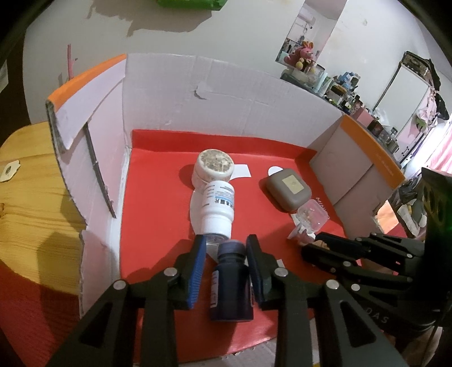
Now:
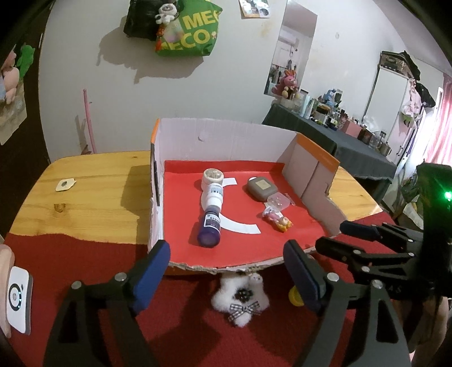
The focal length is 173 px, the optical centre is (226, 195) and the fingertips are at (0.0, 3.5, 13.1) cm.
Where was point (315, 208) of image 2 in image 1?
[353, 226]
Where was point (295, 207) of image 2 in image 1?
[330, 222]
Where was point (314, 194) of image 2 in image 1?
[355, 207]
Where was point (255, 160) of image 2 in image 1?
[278, 140]
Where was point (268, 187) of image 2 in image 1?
[300, 190]
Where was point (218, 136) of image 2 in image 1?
[231, 93]
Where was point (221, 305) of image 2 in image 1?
out of view
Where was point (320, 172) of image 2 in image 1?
[371, 180]
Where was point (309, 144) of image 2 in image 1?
[362, 135]
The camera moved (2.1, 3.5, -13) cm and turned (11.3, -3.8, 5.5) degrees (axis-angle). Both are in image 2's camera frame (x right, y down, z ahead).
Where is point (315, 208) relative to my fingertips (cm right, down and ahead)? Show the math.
Match in image 1: (353, 226)
Lens distortion: too large to triangulate
Depth by eye: about 29.5 cm
Right of the camera: about 16.8 cm
Down from the camera: about 2.4 cm
From the fingertips = (right, down, depth) - fingertips = (16.8, 2.4, 29.5) - (0.0, 3.5, 13.1) = (16.8, -1.1, 16.4) cm
Between the fingers? no
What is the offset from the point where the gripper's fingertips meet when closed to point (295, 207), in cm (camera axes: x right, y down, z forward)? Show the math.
Match in image 1: (330, 222)
Lens distortion: too large to triangulate
Depth by eye: about 30.5 cm
Right of the camera: about 13.0 cm
Down from the camera: about 2.1 cm
From the fingertips = (right, down, depth) - fingertips = (13.0, 2.1, 30.5) - (0.0, 3.5, 13.1) = (13.0, -1.4, 17.4) cm
Between the fingers? no
